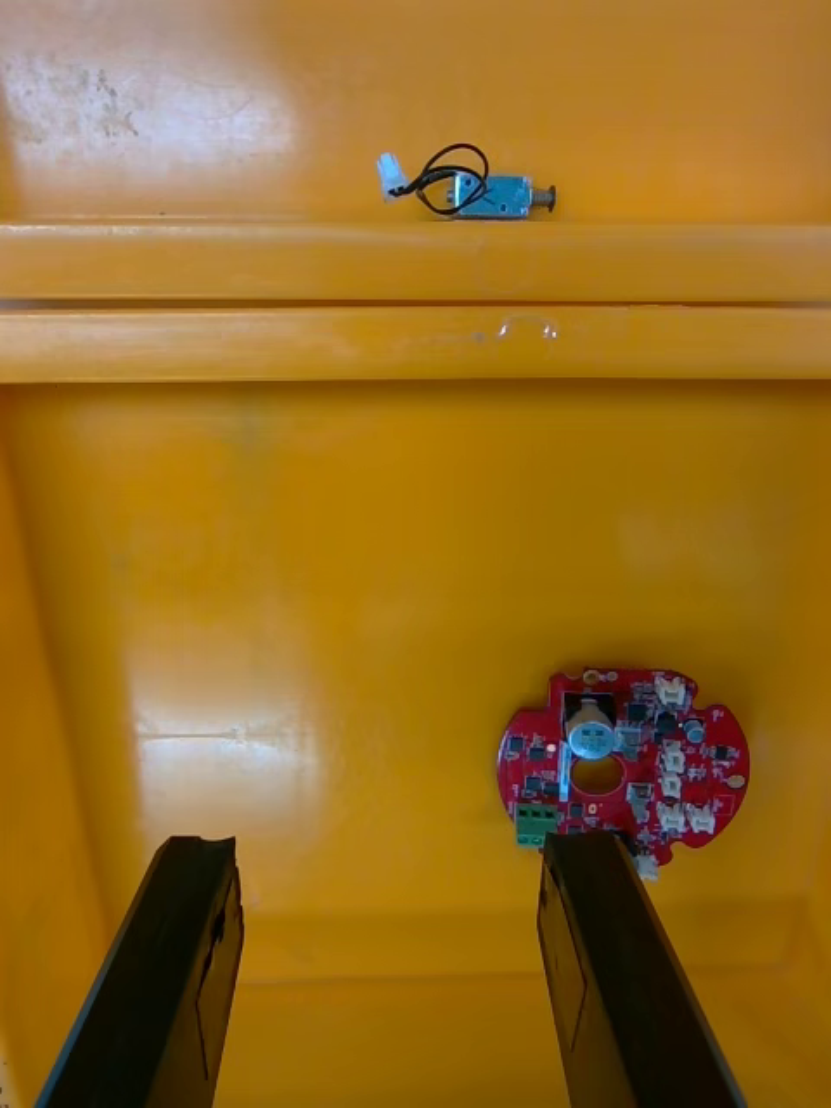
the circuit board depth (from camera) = 10 inches
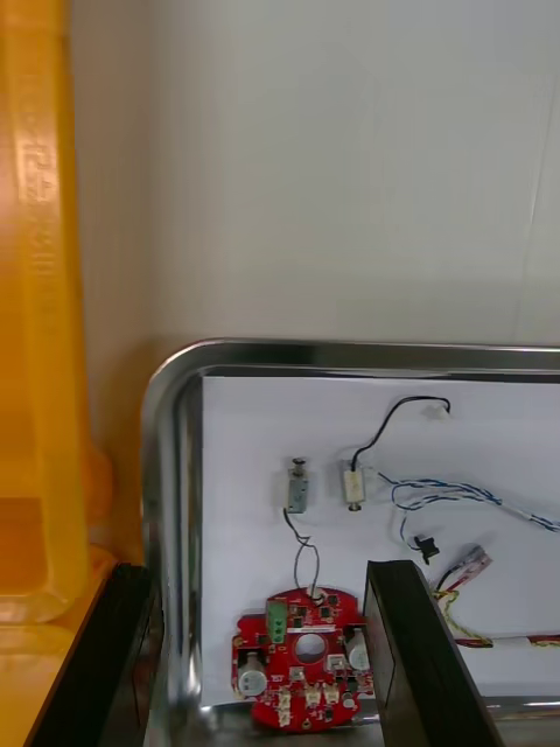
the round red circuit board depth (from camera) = 11 inches
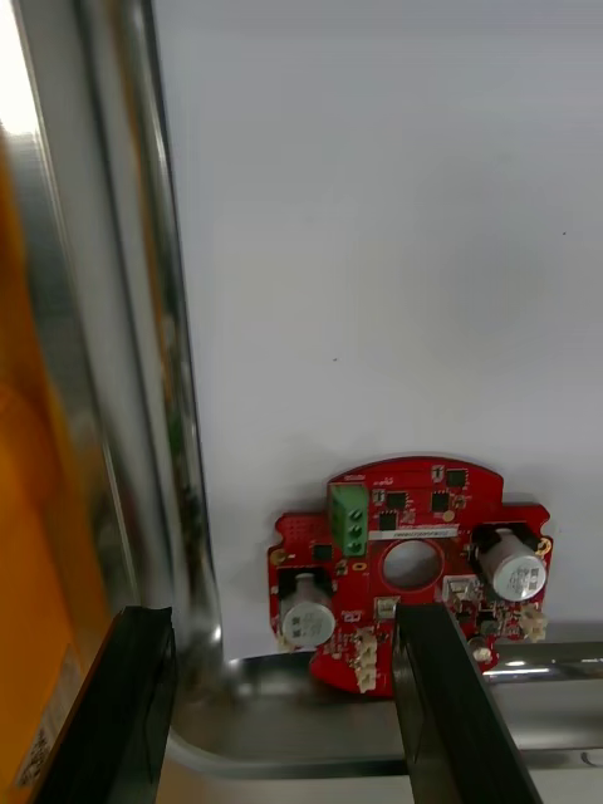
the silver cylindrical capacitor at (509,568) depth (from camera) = 5 inches
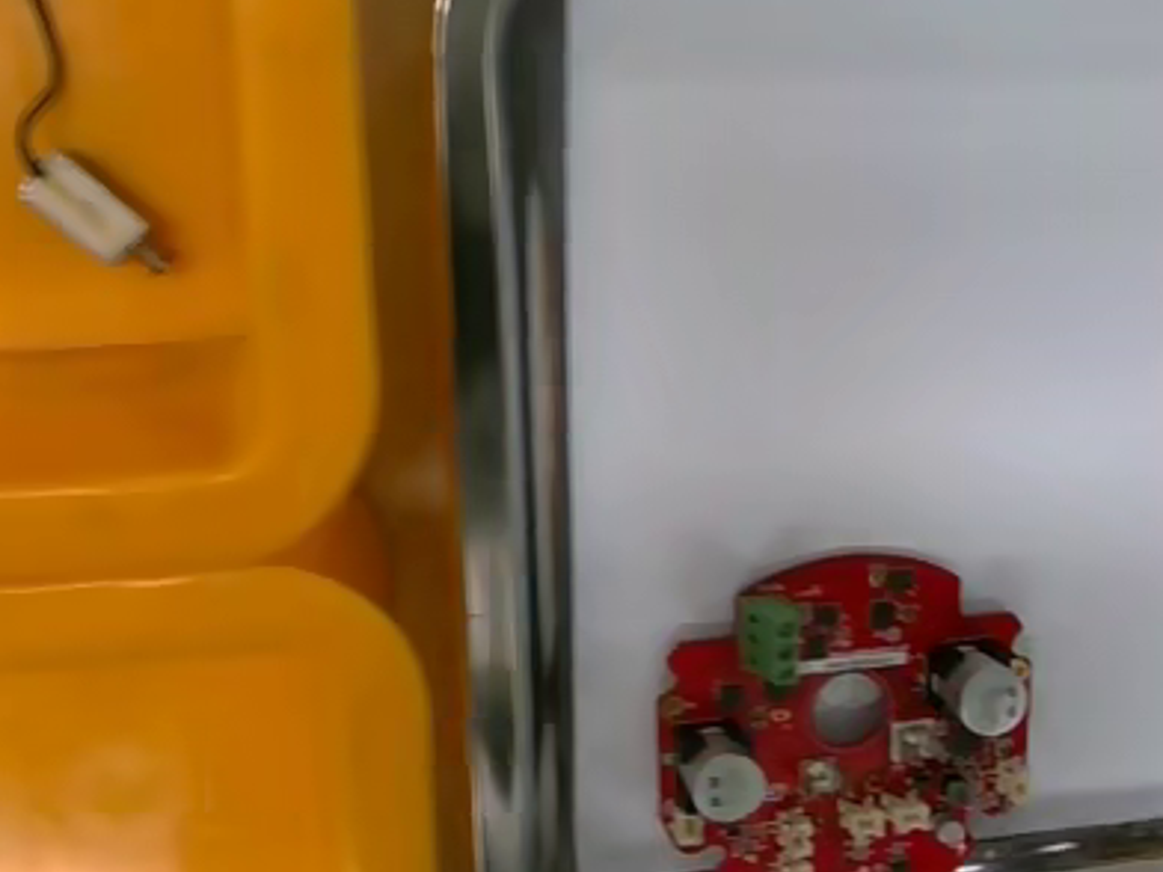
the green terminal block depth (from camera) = 10 inches
